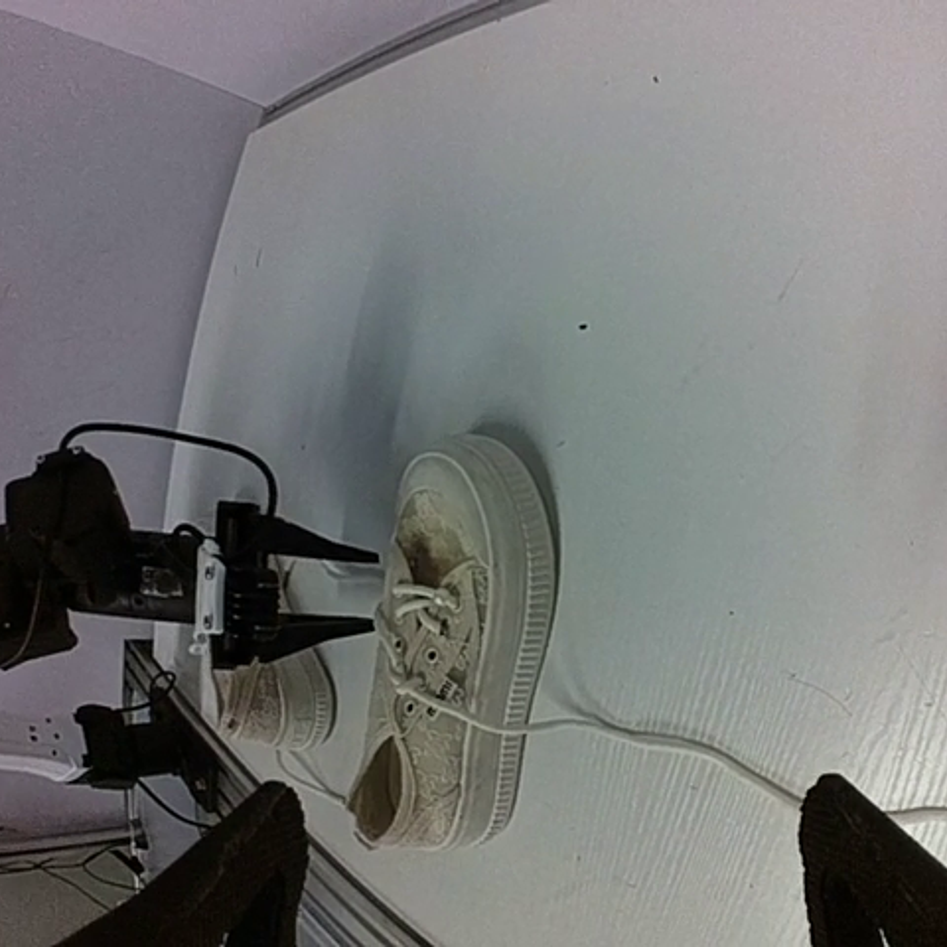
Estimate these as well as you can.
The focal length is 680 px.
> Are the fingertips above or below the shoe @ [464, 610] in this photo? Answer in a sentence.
In the photo, the fingertips are below the shoe @ [464, 610].
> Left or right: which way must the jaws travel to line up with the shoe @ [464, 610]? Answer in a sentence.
I'd say left.
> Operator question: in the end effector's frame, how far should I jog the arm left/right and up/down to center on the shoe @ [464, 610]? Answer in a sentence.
Move 4.8 cm left and 13.1 cm down.
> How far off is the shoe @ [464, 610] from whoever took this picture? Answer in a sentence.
I'd say 34.8 cm.
